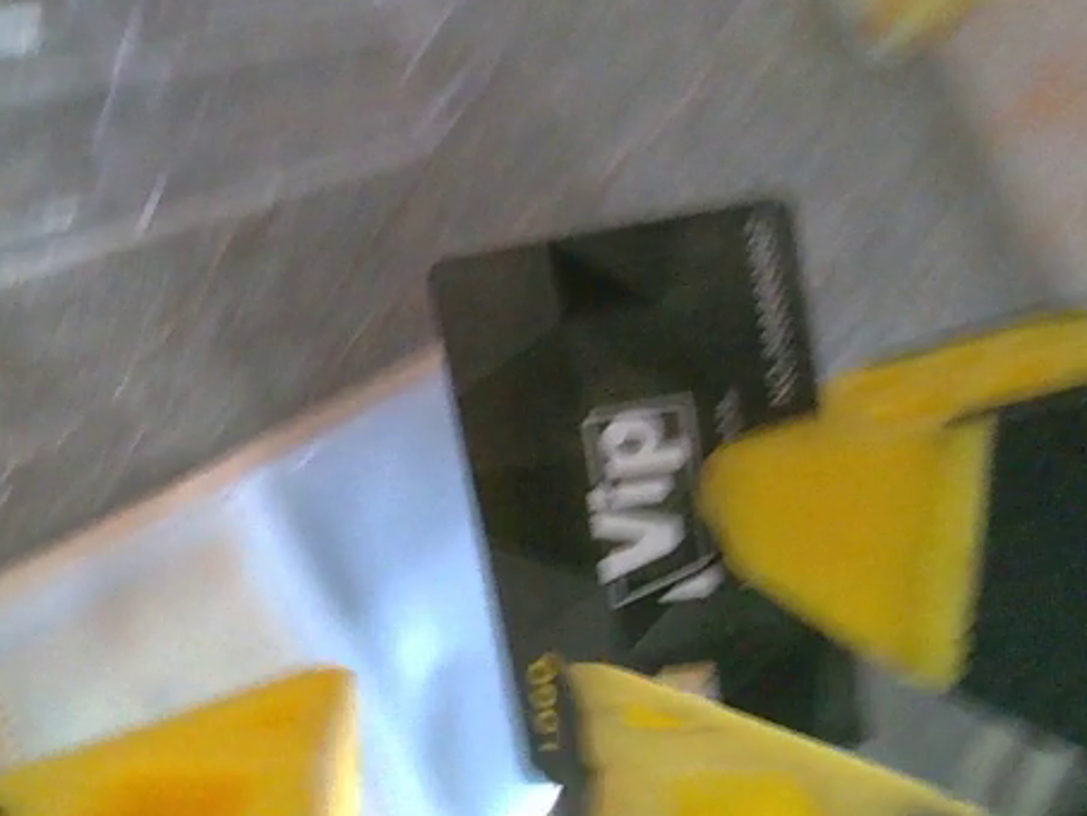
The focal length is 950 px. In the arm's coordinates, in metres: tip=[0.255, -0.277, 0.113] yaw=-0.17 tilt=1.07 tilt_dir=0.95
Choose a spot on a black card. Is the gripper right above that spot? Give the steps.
Black card: pixel (632, 404)
Going straight down, the gripper lands at: (108, 768)
Error right in the picture ~ 0.039 m
Error up in the picture ~ 0.048 m
Picture right, in the arm's axes = (cos(yaw), sin(yaw)) = (cos(-0.17), sin(-0.17)) = (0.986, -0.169)
Picture up, in the arm's axes = (-sin(yaw), cos(yaw)) = (0.169, 0.986)
Move = error right * picture right + error up * picture up = 0.039 * (0.986, -0.169) + 0.048 * (0.169, 0.986) = (0.047, 0.041) m
New position = tip + move = (0.255, -0.277) + (0.047, 0.041) = (0.302, -0.236) m
Length of the move = sqrt(0.047**2 + 0.041**2) = 0.062 m
Lined up (within 0.02 m)? 0.062 >= 0.02, so no
